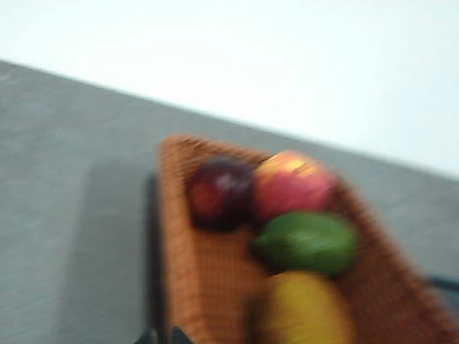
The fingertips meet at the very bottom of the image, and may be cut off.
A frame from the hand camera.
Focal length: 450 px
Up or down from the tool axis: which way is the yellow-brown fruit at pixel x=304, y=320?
To aim directly at the yellow-brown fruit at pixel x=304, y=320, the end effector must shift, in its own frame, down.

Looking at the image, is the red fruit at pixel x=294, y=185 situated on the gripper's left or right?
Measured against the claw, the red fruit at pixel x=294, y=185 lies right.

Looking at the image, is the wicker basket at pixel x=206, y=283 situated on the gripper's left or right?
Measured against the claw, the wicker basket at pixel x=206, y=283 lies right.

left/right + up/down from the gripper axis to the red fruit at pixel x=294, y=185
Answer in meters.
In gripper coordinates, pointing the fingers straight at the red fruit at pixel x=294, y=185 calls for a shift of 0.112 meters right and 0.026 meters down.

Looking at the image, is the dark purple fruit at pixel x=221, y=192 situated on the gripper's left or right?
Measured against the claw, the dark purple fruit at pixel x=221, y=192 lies right.

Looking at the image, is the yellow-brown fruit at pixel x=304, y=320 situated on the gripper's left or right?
Measured against the claw, the yellow-brown fruit at pixel x=304, y=320 lies right.

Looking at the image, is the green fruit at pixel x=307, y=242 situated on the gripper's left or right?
Measured against the claw, the green fruit at pixel x=307, y=242 lies right.

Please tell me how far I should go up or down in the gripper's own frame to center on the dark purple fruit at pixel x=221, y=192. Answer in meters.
The up/down offset of the dark purple fruit at pixel x=221, y=192 from the tool axis, in the gripper's own frame, is 0.030 meters down.

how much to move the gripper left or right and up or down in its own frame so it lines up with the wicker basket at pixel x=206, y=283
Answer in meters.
Aligning the claw with the wicker basket at pixel x=206, y=283 in gripper coordinates takes 0.032 meters right and 0.086 meters down.

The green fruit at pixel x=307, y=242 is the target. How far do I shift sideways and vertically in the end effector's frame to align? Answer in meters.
To line the gripper up with the green fruit at pixel x=307, y=242 in its own frame, it should move 0.112 meters right and 0.060 meters down.

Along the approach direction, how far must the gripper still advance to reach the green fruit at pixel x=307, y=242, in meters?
The axial distance from the jaws to the green fruit at pixel x=307, y=242 is 0.224 meters.

